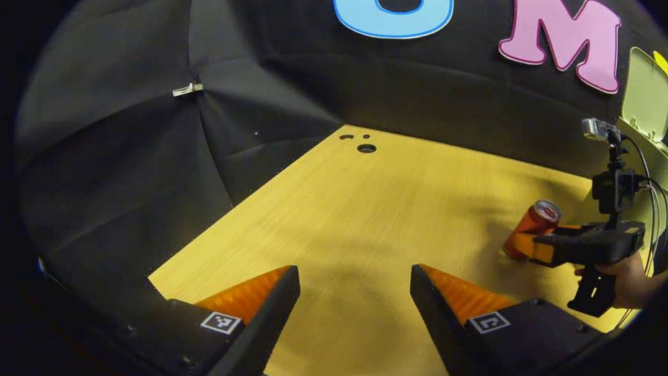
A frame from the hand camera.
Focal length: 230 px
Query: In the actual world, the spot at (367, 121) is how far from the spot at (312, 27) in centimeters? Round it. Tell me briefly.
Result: Roughly 37 cm.
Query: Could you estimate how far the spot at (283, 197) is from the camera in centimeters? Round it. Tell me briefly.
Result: The spot at (283, 197) sits about 48 cm away.
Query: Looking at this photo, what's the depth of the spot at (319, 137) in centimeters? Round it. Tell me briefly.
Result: About 79 cm from the camera.
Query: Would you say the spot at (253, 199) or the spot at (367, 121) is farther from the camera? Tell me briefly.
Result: The spot at (367, 121).
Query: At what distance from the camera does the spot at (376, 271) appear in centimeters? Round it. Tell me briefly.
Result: Looks like 33 cm.
